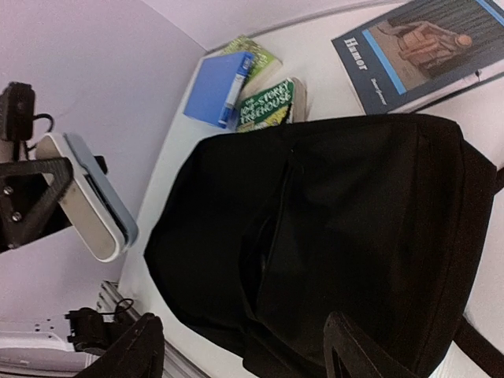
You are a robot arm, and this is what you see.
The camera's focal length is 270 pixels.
To line the hand up with the green book at pixel [264, 109], how far left or right, and how far up or down, in millimeters? 30 to the right, 10 up
how far is the bag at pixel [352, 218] in front of gripper along the direction its pointing
[millimeters] 130
Is the closest approach of the TCP's axis to the bag within 40mm? no
Determine if the end effector, advanced 910mm along its pointing direction, would still be short of the green book at pixel [264, 109]. no
